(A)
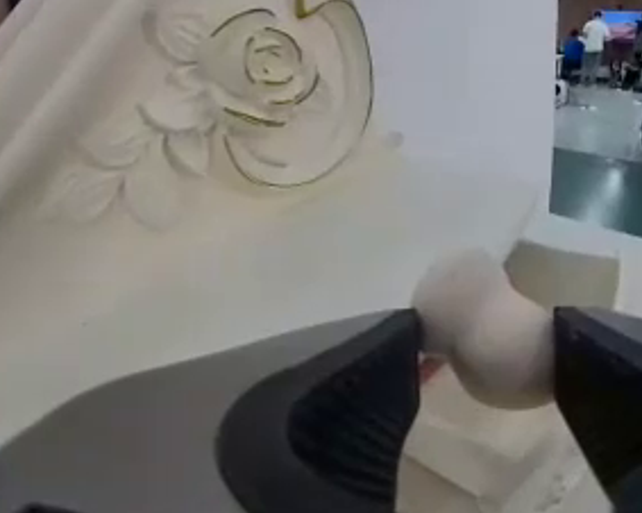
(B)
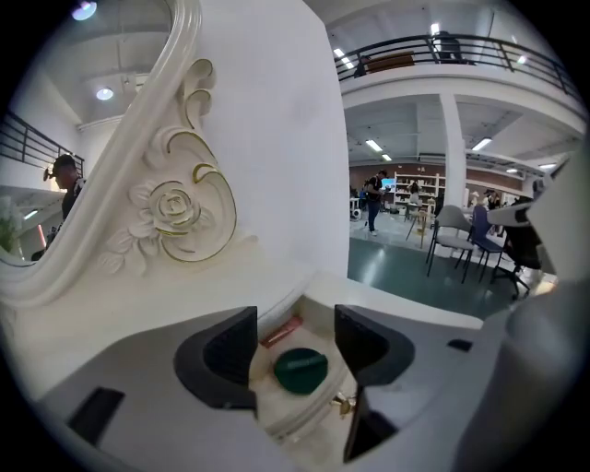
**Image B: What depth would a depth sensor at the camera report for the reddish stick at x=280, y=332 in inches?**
6.5

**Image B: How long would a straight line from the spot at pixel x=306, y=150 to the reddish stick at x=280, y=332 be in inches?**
16.6

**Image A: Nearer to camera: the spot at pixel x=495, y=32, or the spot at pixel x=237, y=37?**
spot at pixel x=237, y=37

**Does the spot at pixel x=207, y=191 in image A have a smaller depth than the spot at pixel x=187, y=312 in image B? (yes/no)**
No.

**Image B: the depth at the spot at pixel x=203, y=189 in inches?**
6.4

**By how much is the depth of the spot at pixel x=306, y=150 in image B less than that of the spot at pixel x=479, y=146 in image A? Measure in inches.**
2.5

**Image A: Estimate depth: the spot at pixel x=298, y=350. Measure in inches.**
3.4

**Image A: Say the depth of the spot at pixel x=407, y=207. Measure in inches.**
9.1

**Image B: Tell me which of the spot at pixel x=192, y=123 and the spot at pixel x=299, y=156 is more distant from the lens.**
spot at pixel x=299, y=156

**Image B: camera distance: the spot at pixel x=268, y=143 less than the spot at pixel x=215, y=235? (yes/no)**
No.

